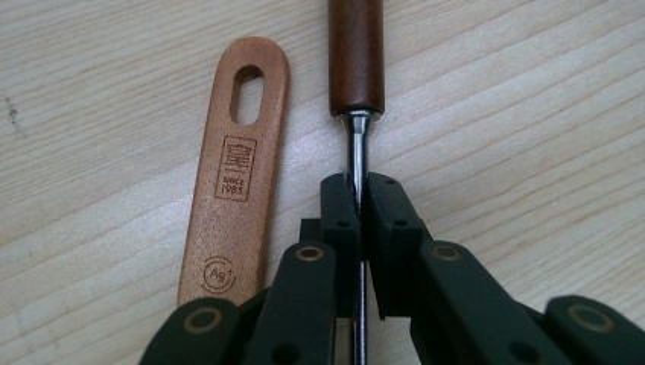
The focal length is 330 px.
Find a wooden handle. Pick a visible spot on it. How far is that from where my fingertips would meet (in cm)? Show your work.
Where the fingertips would meet: pixel (351, 204), depth ≈ 11.4 cm
Wooden handle: pixel (236, 172), depth ≈ 10.5 cm
Ahead = object depth - fingertip depth = 10.5 - 11.4 = -0.9 cm
Right of the fingertips ≈ -3.7 cm
Down from the fingertips ≈ -1.1 cm
Total distance = √(ahead² + right² + down²) = √((-0.9)² + (-3.7)² + (-1.1)²) = 4.0 cm
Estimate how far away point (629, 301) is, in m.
0.111
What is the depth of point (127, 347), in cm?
11.1
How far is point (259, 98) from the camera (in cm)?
11.6
